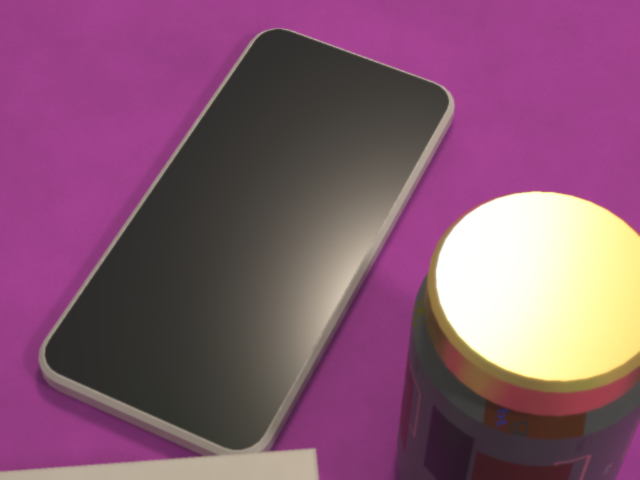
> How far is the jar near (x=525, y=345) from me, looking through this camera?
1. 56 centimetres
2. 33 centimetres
2
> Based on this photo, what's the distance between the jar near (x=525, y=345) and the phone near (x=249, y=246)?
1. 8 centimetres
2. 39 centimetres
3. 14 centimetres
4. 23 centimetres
3
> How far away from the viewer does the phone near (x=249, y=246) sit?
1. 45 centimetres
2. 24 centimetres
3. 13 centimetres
1
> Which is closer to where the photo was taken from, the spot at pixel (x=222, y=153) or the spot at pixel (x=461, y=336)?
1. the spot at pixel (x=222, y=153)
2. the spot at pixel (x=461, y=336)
2
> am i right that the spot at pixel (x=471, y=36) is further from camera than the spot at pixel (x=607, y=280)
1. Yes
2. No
1
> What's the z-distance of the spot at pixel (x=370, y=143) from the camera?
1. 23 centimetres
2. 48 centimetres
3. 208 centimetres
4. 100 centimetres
2
